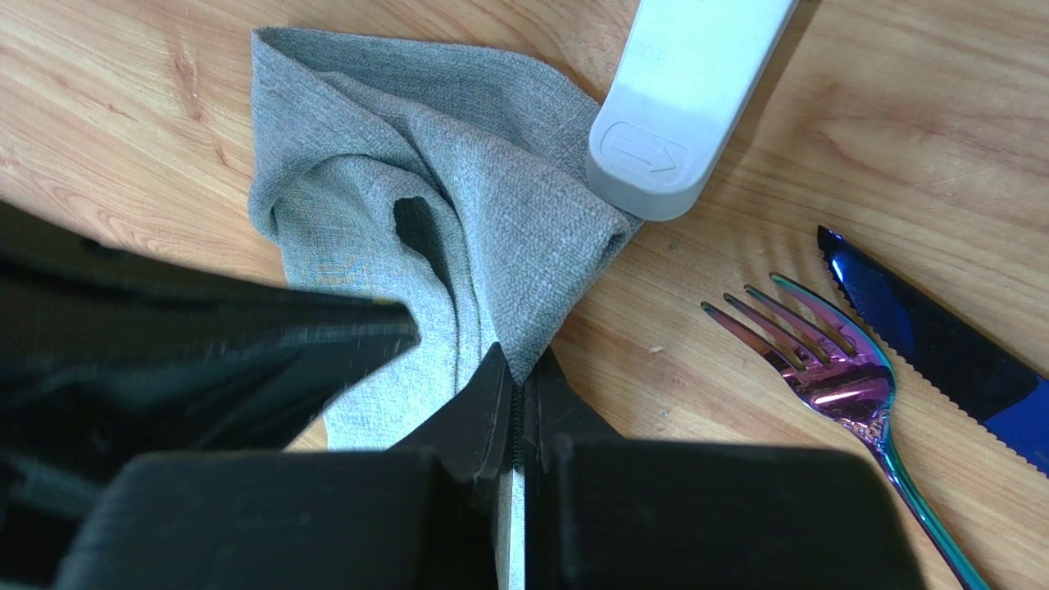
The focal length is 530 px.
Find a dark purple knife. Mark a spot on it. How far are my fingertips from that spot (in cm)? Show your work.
Where the fingertips would meet: pixel (515, 354), depth ≈ 14.9 cm
Dark purple knife: pixel (996, 388), depth ≈ 13.1 cm
Forward = object depth − fingertip depth = 13.1 − 14.9 = -1.8 cm
Right of the fingertips ≈ 12.1 cm
Down from the fingertips ≈ 0.7 cm
Total distance = √(forward² + right² + down²) = √((-1.8)² + 12.1² + 0.7²) = 12.3 cm
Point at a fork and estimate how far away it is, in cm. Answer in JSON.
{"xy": [836, 369], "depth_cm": 14.9}
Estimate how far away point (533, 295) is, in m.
0.11
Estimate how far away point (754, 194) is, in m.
0.14
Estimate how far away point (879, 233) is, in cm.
13.0
